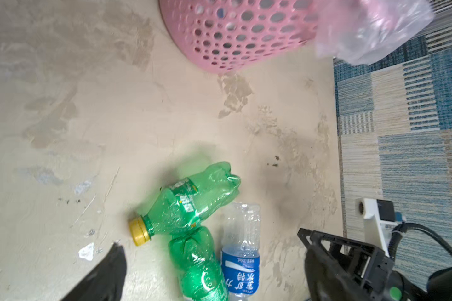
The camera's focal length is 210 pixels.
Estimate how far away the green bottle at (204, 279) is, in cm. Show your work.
Real size ≈ 5.8 cm
Edges: (180, 286), (222, 274)
Size in pixels = sqrt((222 - 180)^2 + (286 - 274)^2) = 44 px
Depth = focal length * real size / size in pixels = 210 * 5.8 / 44 = 27.7 cm
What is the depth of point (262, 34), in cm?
25.2
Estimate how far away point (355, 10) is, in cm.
17.1
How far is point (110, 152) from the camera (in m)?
0.270
